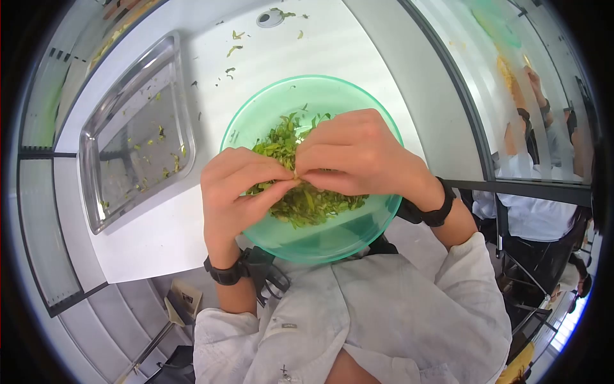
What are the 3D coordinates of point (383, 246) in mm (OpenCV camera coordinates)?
(196, 153, 467)

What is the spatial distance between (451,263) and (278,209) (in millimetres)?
287

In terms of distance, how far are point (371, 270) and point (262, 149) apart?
273mm

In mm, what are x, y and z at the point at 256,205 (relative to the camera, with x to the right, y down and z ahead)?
(-52, 18, 191)

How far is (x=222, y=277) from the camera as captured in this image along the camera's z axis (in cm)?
23.8

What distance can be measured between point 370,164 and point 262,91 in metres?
0.164

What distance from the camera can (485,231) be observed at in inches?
22.41

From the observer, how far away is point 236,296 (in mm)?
277

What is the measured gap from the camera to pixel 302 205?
0.961ft

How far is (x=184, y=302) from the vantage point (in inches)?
44.48

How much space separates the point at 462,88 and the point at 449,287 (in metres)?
0.271

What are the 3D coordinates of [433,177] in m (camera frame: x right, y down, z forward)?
(0.153, -0.012, 0.205)

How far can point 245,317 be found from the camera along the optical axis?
0.277 m

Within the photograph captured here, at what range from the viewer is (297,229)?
28.8cm

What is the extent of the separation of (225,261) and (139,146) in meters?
0.332

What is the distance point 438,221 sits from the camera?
0.720 feet

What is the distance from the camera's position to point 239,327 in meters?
0.247
